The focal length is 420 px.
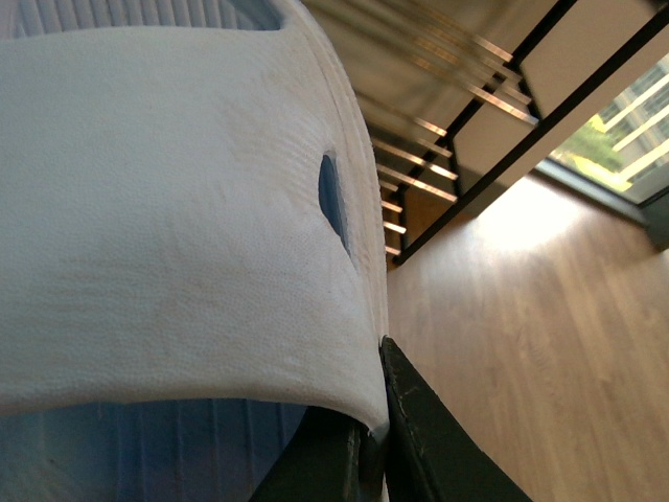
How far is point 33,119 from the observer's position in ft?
0.231

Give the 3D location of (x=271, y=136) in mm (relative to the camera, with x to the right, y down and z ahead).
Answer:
(-12, -22, 78)

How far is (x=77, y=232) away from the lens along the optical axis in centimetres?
6.1

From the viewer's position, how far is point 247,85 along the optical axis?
82mm

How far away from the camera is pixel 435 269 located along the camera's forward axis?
79.8 centimetres

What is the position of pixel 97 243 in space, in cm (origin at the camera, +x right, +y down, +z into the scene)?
(-3.5, -0.2, 6.1)

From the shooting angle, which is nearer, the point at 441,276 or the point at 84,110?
the point at 84,110

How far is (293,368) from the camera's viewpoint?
0.063m

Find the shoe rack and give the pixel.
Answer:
(460, 116)

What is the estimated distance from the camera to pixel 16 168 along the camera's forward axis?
0.065m

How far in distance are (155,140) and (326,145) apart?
36 mm

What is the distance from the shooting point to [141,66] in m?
0.078

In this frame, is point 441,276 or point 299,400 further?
point 441,276

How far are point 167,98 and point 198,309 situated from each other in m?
0.040

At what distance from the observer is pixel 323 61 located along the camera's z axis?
107mm

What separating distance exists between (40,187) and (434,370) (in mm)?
676
